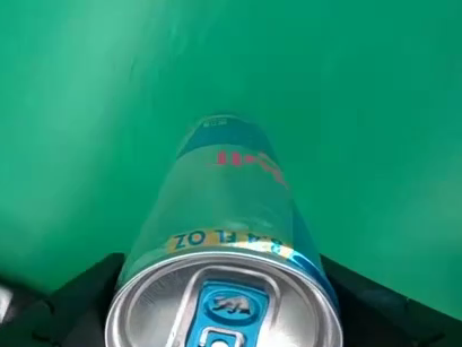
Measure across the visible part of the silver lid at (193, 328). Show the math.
True span ≈ 5.0 cm
Edge pixels: (106, 328), (340, 328)
Span in the image = 340 - 106 = 234 px
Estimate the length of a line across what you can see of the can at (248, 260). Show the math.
True span ≈ 4.2 cm
Edge pixels: (127, 259), (318, 261)
Span in the image = sqrt((318 - 127)^2 + (261 - 259)^2) = 191 px
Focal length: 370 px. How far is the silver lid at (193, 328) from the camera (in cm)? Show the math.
Distance = focal length * true span / span in the image = 370 * 5.0 / 234 = 7.9 cm
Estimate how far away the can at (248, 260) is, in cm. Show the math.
Distance = focal length * true span / span in the image = 370 * 4.2 / 191 = 8.1 cm
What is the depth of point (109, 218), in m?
0.25
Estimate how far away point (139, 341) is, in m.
0.08
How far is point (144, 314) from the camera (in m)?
0.08
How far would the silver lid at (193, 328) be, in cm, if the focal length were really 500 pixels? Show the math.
Distance = focal length * true span / span in the image = 500 * 5.0 / 234 = 10.7 cm
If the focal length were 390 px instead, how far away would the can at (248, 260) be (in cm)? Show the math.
Distance = focal length * true span / span in the image = 390 * 4.2 / 191 = 8.6 cm
